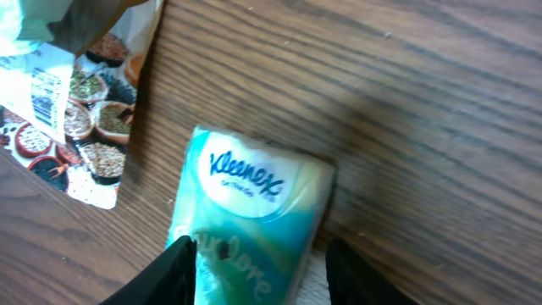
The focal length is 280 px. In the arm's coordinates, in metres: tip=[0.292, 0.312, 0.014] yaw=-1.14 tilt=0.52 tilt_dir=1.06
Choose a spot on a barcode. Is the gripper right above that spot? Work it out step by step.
Barcode: pixel (46, 81)
Going straight down, the gripper lands at: (267, 252)
Offset right in the image ≈ -0.092 m
Offset up in the image ≈ 0.062 m
Image right, in the arm's axes = (cos(yaw), sin(yaw)) = (cos(-1.14), sin(-1.14)) = (0.418, -0.909)
Image up, in the arm's axes = (-sin(yaw), cos(yaw)) = (0.909, 0.418)
Move = offset right × image right + offset up × image up = -0.092 × (0.418, -0.909) + 0.062 × (0.909, 0.418) = (0.018, 0.110) m
Target = tip + move = (0.292, 0.312) + (0.018, 0.110) = (0.310, 0.422) m
Length of the move = √(0.018² + 0.110²) = 0.111 m
Lined up (within 0.02 m)? 0.111 ≥ 0.02, so no
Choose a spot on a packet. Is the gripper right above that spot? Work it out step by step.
Packet: pixel (255, 186)
Going straight down, the gripper lands at: (267, 252)
Offset right in the image ≈ -0.004 m
Offset up in the image ≈ 0.022 m
Image right, in the arm's axes = (cos(yaw), sin(yaw)) = (cos(-1.14), sin(-1.14)) = (0.418, -0.909)
Image up, in the arm's axes = (-sin(yaw), cos(yaw)) = (0.909, 0.418)
Move = offset right × image right + offset up × image up = -0.004 × (0.418, -0.909) + 0.022 × (0.909, 0.418) = (0.018, 0.013) m
Target = tip + move = (0.292, 0.312) + (0.018, 0.013) = (0.310, 0.325) m
Length of the move = √(0.018² + 0.013²) = 0.022 m
Lined up (within 0.02 m)? 0.022 ≥ 0.02, so no
